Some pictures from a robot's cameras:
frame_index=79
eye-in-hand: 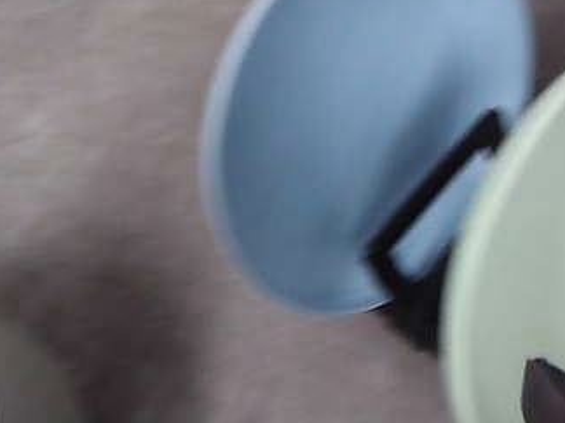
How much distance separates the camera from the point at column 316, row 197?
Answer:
412mm
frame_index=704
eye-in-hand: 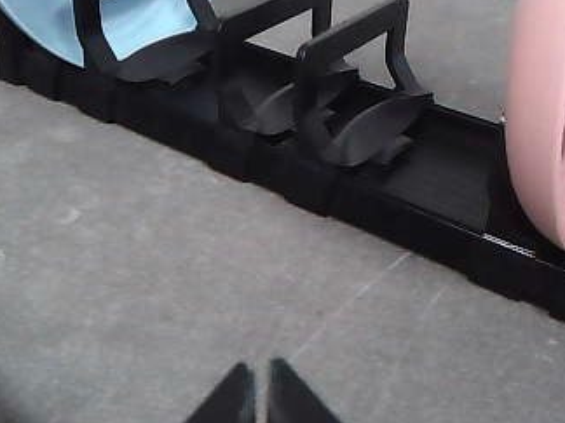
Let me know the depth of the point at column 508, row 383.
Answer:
298mm
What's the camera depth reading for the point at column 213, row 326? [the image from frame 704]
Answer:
311mm
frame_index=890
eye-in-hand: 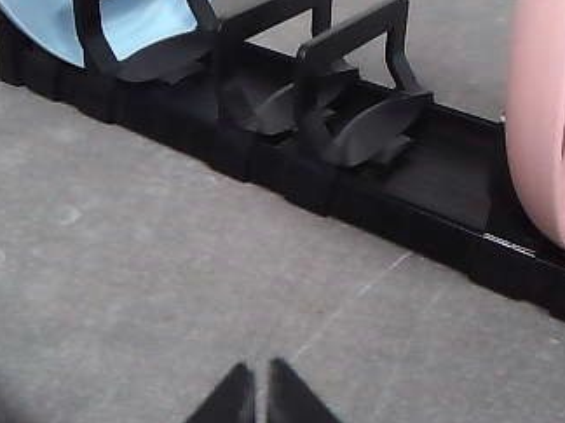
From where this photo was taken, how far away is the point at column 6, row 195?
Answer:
375mm
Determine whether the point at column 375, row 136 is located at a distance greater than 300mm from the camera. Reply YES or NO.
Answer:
YES
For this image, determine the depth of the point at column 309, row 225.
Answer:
375mm
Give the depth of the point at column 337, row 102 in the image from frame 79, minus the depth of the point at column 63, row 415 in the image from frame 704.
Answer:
133mm
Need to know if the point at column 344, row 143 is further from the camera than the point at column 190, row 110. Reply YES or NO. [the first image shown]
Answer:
NO
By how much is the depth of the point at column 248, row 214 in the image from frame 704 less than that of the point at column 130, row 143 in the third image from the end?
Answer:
220mm
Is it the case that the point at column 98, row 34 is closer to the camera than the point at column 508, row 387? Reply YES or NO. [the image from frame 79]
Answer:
NO
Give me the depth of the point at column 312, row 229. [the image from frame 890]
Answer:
372mm
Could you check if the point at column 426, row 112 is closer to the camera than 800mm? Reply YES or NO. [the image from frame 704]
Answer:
YES
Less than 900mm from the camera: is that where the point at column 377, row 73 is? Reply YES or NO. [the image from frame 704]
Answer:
YES
